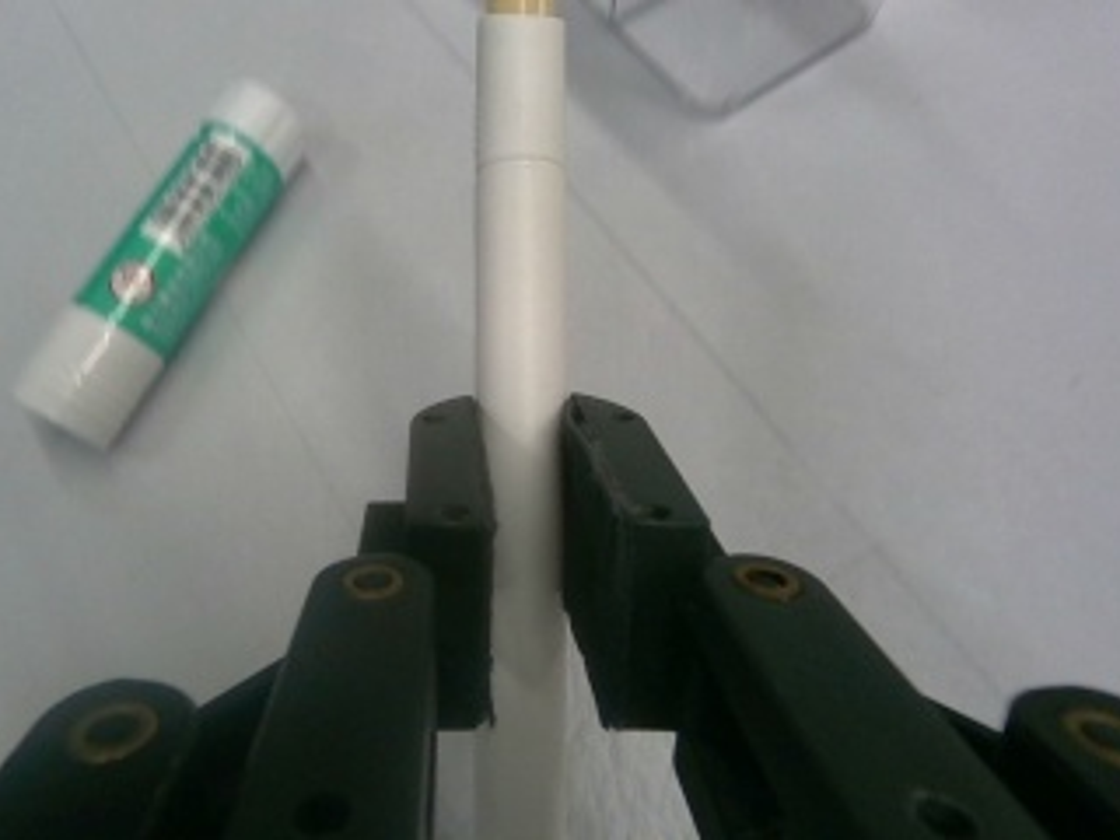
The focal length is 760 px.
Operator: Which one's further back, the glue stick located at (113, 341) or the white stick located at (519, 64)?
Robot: It would be the glue stick.
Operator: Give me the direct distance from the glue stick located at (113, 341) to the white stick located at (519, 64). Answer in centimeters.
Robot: That's roughly 11.7cm.
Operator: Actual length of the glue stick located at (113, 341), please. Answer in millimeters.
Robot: It comes to about 94mm.
